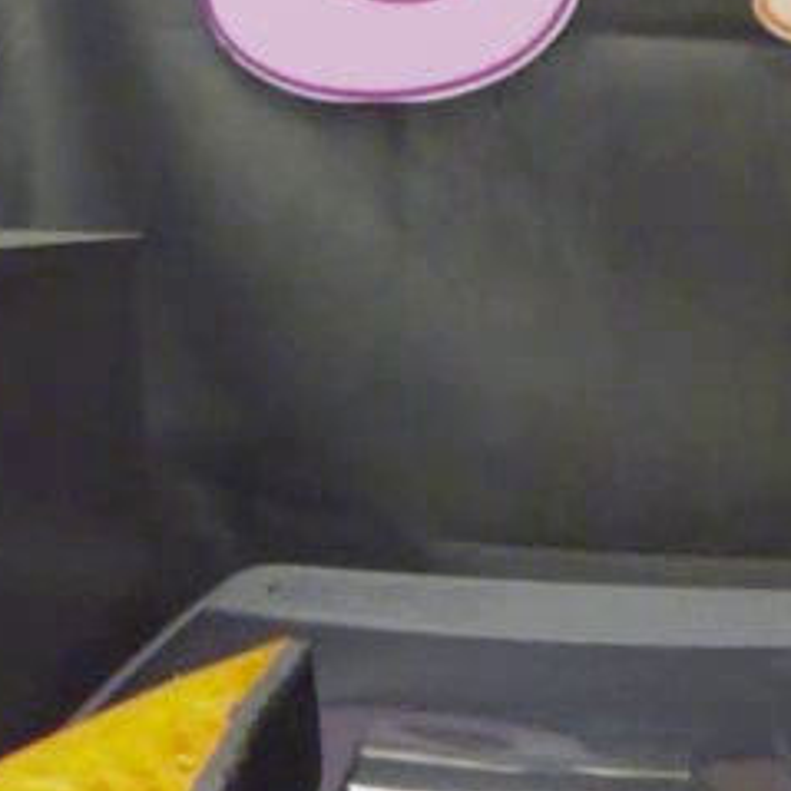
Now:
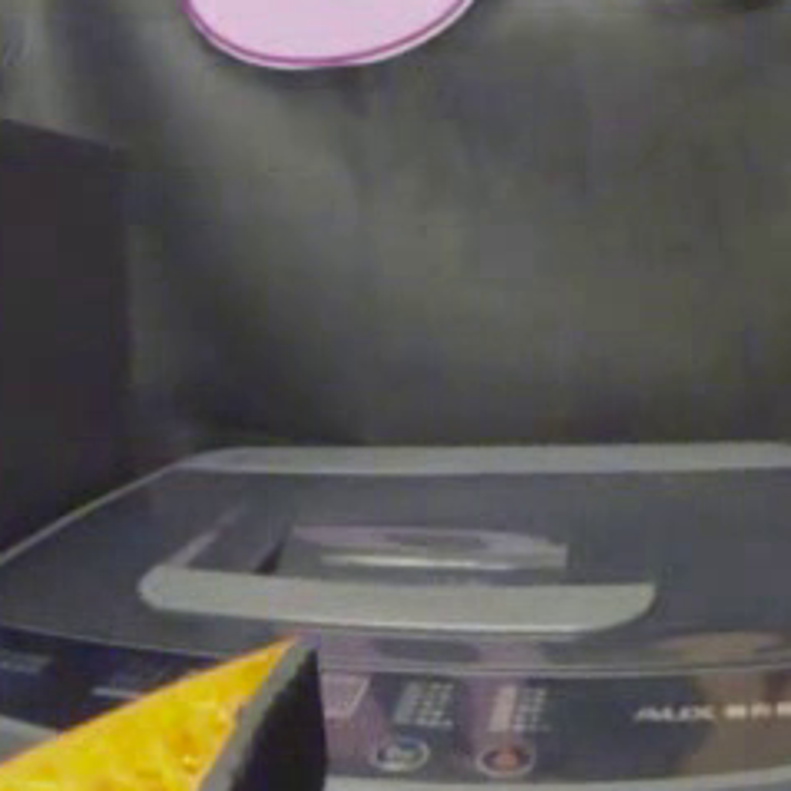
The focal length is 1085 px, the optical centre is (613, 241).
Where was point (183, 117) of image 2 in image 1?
[202, 145]
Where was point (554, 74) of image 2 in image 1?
[642, 130]
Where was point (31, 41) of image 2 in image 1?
[23, 41]
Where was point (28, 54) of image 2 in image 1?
[19, 56]
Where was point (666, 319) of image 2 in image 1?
[752, 418]
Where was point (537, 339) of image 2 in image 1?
[604, 432]
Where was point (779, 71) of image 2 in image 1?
out of view
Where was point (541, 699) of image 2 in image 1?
out of view
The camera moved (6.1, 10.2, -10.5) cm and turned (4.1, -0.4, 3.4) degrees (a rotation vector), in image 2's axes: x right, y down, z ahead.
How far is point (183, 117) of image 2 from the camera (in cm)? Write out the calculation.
Same point in image 1: (202, 145)
Lens distortion: too large to triangulate
Depth ≈ 78.7 cm
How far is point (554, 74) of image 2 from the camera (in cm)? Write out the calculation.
Same point in image 1: (642, 130)
Lens distortion: too large to triangulate
Depth ≈ 73.9 cm
